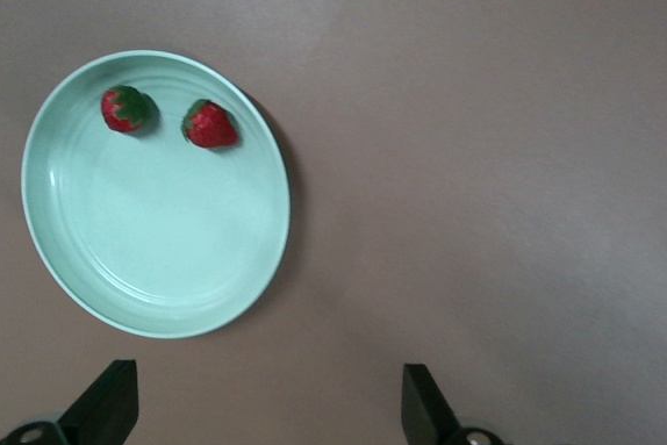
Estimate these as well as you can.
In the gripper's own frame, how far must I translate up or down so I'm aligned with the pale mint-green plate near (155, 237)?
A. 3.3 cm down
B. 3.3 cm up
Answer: B
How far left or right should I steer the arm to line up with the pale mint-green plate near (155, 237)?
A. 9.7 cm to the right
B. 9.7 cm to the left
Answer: B
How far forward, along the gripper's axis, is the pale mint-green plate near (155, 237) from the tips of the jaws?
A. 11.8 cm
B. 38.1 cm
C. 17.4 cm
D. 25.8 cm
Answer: C
